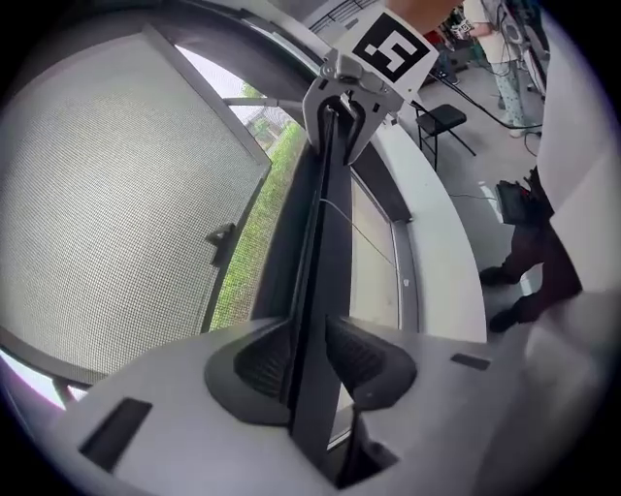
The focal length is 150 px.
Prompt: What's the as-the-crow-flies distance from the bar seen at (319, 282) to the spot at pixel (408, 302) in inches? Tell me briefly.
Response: Looks like 27.5 inches.

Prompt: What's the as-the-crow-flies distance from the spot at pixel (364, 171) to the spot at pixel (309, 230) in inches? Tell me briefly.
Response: Looks like 22.8 inches.

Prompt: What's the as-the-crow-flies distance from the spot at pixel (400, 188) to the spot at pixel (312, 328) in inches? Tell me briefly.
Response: Looks like 45.0 inches.

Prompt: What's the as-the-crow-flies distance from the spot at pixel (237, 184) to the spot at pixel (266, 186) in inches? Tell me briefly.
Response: Looks like 4.2 inches.

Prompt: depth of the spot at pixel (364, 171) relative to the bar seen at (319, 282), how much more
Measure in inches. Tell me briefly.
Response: 17.4 inches.

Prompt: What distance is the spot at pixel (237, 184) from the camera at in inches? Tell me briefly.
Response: Somewhere near 17.6 inches.

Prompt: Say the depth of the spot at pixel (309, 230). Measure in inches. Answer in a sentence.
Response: That's 5.1 inches.

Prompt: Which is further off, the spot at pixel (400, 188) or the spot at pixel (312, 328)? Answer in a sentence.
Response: It's the spot at pixel (400, 188).

